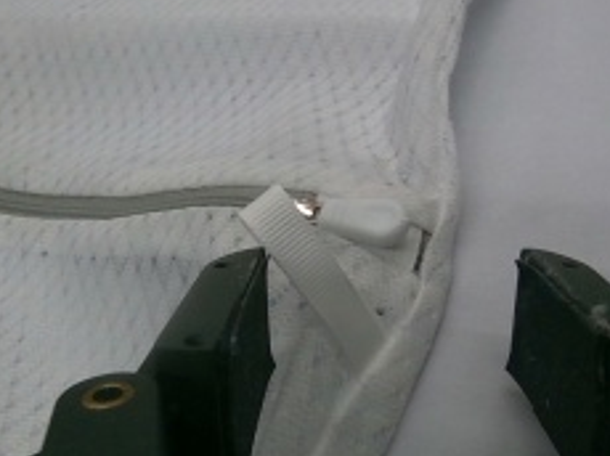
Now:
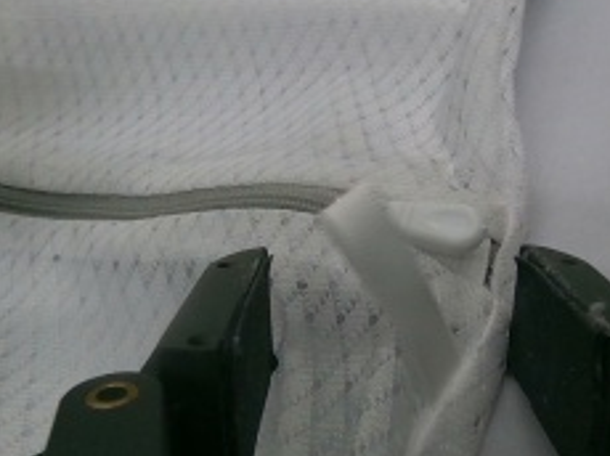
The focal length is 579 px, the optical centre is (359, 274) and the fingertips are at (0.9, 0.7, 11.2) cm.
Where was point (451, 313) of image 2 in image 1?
[378, 297]
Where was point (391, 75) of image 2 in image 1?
[349, 82]
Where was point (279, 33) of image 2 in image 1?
[249, 45]
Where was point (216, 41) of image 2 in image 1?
[192, 53]
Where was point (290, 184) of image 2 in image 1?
[245, 184]
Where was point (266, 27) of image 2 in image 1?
[237, 40]
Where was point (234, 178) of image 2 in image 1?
[199, 180]
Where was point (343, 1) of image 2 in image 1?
[308, 14]
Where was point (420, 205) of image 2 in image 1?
[354, 201]
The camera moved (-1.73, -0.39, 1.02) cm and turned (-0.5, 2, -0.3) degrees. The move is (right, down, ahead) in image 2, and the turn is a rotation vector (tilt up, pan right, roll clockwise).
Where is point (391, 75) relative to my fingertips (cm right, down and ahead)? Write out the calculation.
Match in image 1: (349, 82)
Lens distortion: small
Without the rotation = (349, 82) rotated by (0.5, -2, 0.3) degrees = (330, 76)
Disparity in x = 330 − 391 = -61 px
Pixels from centre = 330 − 359 = -29 px
Depth = (focal length × move right − pixels from centre × move ahead) ÷ disparity = (579 × (-1.73) − (-29) × 1.02) ÷ (-61) = (-1001.67 − (-29.58)) ÷ (-61) = -972.09 ÷ (-61) = 15.9 cm
Right of the camera = (x − centre x) × depth ÷ focal length = (391 − 359) × 15.9 ÷ 579 = 0.9 cm
Down from the camera = (y − centre y) × depth ÷ focal length = (75 − 274) × 15.9 ÷ 579 = -5.5 cm
Offset = (right, down, depth) − fingertips = (0.9, -5.5, 15.9) − (0.9, 0.7, 11.2) = (0.0, -6.2, 4.7) cm
Is that point where the fingertips would close? no
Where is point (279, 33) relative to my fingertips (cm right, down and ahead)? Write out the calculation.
Match in image 1: (249, 45)
Lens distortion: small
Without the rotation = (249, 45) rotated by (0.5, -2, 0.3) degrees = (229, 37)
Disparity in x = 229 − 279 = -50 px
Pixels from centre = 229 − 359 = -130 px
Depth = (focal length × move right − pixels from centre × move ahead) ÷ disparity = (579 × (-1.73) − (-130) × 1.02) ÷ (-50) = (-1001.67 − (-132.6)) ÷ (-50) = -869.07 ÷ (-50) = 17.4 cm
Right of the camera = (x − centre x) × depth ÷ focal length = (279 − 359) × 17.4 ÷ 579 = -2.4 cm
Down from the camera = (y − centre y) × depth ÷ focal length = (33 − 274) × 17.4 ÷ 579 = -7.2 cm
Offset = (right, down, depth) − fingertips = (-2.4, -7.2, 17.4) − (0.9, 0.7, 11.2) = (-3.3, -7.9, 6.2) cm
Is that point where the fingertips would close? no
